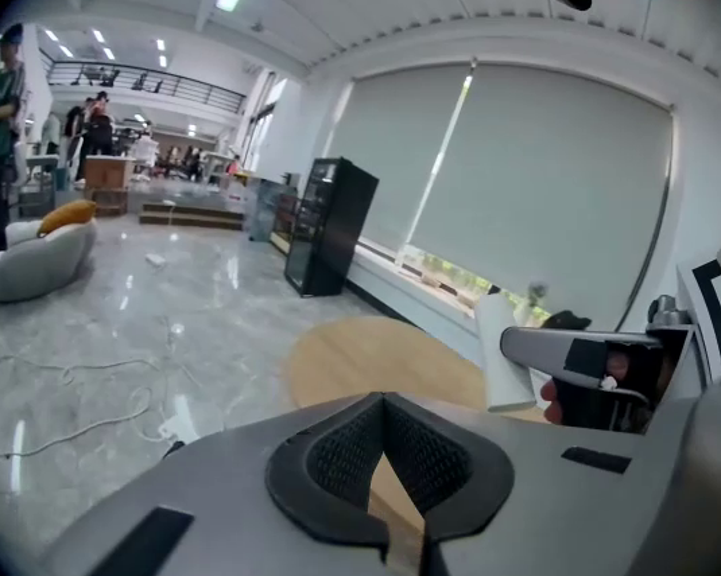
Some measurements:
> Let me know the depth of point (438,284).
The camera is 158.2 cm from point (438,284).
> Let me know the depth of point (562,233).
The camera is 93.0 cm from point (562,233).
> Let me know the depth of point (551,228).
The camera is 97.6 cm from point (551,228).
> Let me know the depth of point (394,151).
The camera is 179.0 cm from point (394,151).
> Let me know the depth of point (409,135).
The camera is 166.0 cm from point (409,135).
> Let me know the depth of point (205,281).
The camera is 128.9 cm from point (205,281).
